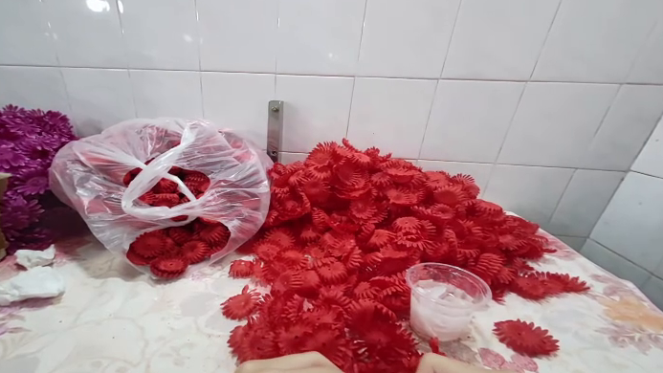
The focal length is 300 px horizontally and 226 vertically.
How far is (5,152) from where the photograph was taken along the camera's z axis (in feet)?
1.176

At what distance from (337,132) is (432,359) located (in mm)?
503

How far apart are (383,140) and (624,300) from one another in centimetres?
44.0

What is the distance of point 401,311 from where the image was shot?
0.318 meters

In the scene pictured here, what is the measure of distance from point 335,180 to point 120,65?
21.19 inches

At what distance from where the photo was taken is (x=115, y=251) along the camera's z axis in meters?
0.322

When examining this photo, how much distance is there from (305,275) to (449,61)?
52.0cm

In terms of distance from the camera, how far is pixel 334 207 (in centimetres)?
44.1

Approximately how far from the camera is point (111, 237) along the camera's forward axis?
1.054 feet

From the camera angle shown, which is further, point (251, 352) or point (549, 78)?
point (549, 78)

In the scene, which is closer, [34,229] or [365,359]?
[365,359]

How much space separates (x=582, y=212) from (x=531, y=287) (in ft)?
1.516

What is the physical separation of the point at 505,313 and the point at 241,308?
0.279m

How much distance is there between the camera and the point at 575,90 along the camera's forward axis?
579 mm

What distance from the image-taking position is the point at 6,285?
0.289 metres

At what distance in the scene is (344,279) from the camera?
1.159 ft

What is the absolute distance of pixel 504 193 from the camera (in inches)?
26.95

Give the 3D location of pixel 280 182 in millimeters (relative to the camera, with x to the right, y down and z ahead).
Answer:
(-84, -9, 479)

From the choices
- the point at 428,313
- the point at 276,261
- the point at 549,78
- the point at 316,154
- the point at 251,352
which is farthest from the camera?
the point at 549,78

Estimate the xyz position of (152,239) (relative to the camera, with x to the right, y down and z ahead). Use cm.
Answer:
(-22.8, 9.0, 36.1)

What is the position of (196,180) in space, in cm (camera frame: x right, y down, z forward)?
(-21.9, -1.3, 46.7)

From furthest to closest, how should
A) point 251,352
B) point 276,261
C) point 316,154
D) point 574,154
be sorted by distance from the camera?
point 574,154 → point 316,154 → point 276,261 → point 251,352

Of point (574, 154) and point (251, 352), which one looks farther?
point (574, 154)
